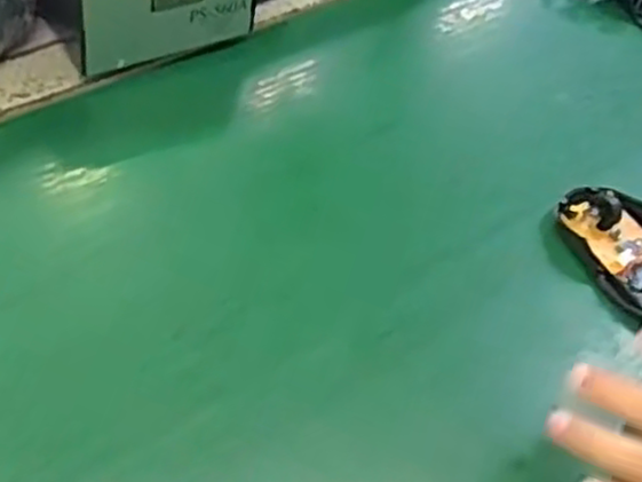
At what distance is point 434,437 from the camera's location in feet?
1.308

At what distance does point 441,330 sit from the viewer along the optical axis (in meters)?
0.435

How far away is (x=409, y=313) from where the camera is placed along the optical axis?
1.444ft

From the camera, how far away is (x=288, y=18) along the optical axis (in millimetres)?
576

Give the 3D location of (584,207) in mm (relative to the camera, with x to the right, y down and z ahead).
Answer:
(155, -21, 496)

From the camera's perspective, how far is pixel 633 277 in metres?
0.469

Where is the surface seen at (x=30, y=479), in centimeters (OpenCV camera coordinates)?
(-13.0, 10.6, 35.0)

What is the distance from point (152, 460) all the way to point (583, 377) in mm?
199

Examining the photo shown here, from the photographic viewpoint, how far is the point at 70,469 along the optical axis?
0.357m

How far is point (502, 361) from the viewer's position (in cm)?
42.4

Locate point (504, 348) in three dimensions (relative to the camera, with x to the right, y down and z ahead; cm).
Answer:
(9.2, 5.4, 42.8)

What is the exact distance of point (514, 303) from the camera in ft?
1.481

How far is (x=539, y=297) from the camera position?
45.7 centimetres

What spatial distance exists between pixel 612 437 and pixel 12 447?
0.263 m
